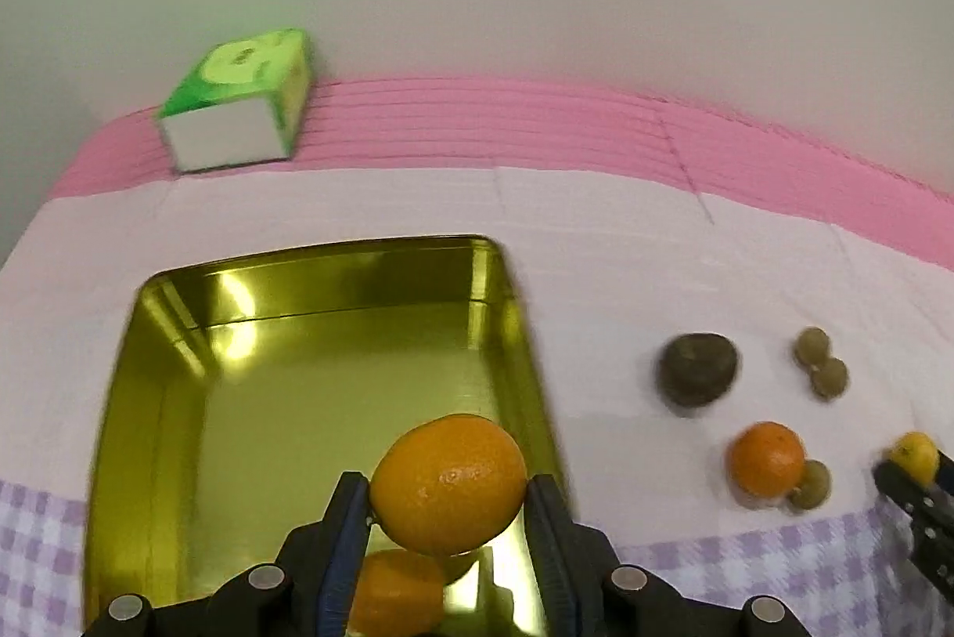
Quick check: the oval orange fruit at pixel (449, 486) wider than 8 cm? No
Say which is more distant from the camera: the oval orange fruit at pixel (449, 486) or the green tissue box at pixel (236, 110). green tissue box
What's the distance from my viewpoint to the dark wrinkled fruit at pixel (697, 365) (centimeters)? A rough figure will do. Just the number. 20
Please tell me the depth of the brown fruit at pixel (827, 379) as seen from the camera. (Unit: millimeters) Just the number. 215
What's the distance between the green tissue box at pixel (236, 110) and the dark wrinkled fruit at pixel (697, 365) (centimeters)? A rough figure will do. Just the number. 33
